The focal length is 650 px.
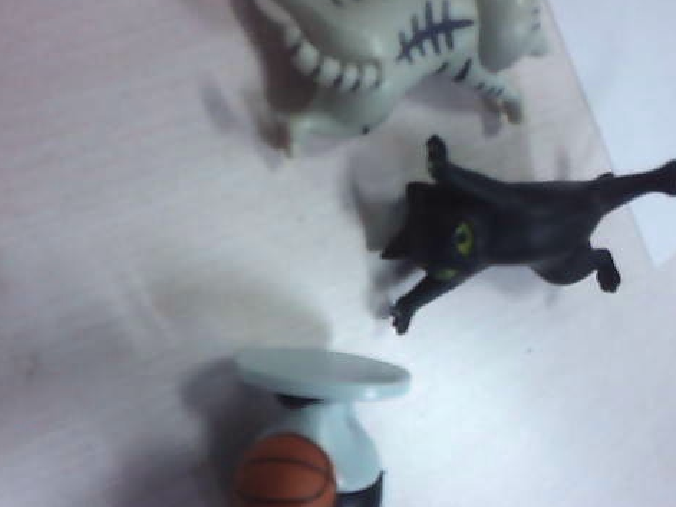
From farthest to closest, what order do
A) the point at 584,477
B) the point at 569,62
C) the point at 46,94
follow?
1. the point at 584,477
2. the point at 569,62
3. the point at 46,94

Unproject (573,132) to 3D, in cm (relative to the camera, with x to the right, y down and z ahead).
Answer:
(5.2, -2.7, 14.5)

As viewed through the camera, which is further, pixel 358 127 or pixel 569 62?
pixel 569 62

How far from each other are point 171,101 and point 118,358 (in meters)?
0.045

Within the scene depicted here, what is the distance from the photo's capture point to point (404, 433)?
143 millimetres

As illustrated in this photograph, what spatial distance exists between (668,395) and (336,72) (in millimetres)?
132

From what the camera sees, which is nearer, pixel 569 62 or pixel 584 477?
pixel 569 62

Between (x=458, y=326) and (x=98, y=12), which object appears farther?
(x=458, y=326)

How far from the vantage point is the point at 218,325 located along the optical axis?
12.1cm

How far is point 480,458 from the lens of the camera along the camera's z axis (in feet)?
0.503

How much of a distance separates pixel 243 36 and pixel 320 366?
2.33 inches

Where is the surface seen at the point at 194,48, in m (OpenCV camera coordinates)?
(-0.024, -0.034, 0.110)

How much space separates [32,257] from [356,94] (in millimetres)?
59

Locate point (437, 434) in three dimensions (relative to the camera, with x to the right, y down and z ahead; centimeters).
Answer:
(2.3, 4.1, 14.7)

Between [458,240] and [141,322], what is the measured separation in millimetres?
59

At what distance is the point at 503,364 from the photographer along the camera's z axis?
0.150m

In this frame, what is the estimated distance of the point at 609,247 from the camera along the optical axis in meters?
0.156

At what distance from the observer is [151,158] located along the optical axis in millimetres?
111

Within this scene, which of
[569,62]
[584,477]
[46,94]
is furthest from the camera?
[584,477]

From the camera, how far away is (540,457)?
161mm

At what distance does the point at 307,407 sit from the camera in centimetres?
11.4

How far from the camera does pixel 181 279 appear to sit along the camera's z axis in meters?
0.117

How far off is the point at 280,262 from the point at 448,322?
42 millimetres
